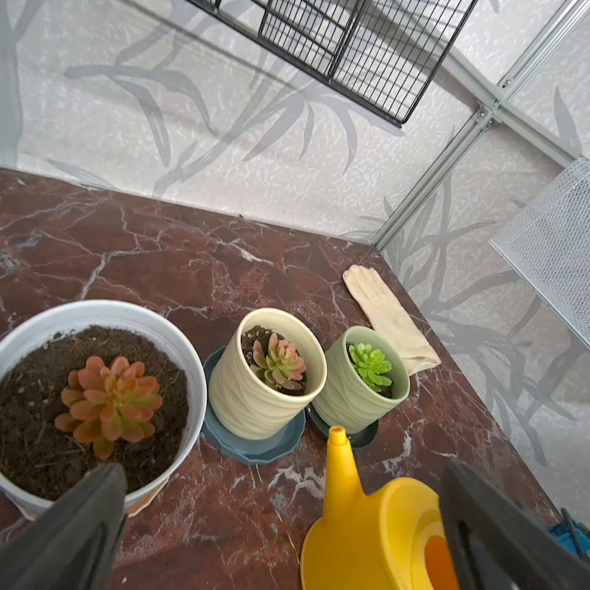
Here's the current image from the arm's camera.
**How long is a straight line from the fingertips to the orange succulent at pixel (112, 398)?**
16.2 centimetres

**How far to the side of the end effector does the green pot at pixel (351, 406) lie?**
right 8.5 centimetres

**how far till the fingertips are even with the green pot at pixel (351, 406)**
22.8 centimetres

